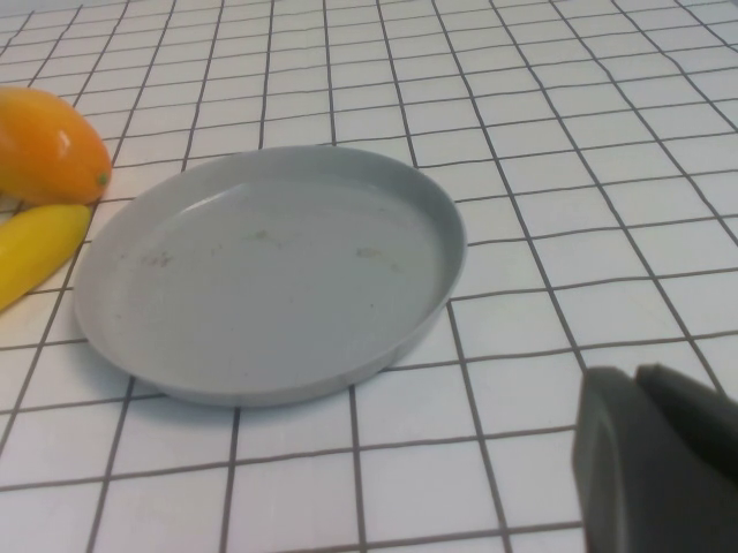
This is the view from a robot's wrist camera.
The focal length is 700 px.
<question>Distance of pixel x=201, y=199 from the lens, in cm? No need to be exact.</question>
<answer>Approximately 41 centimeters.</answer>
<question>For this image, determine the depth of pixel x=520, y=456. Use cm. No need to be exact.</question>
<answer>Approximately 27 centimeters.</answer>
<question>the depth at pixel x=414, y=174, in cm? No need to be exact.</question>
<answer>Approximately 39 centimeters.</answer>
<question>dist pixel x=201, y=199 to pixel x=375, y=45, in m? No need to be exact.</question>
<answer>Approximately 0.23 meters.</answer>
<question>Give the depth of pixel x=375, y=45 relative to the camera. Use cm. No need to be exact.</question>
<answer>Approximately 56 centimeters.</answer>
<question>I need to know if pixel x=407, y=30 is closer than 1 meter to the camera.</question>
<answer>Yes.</answer>
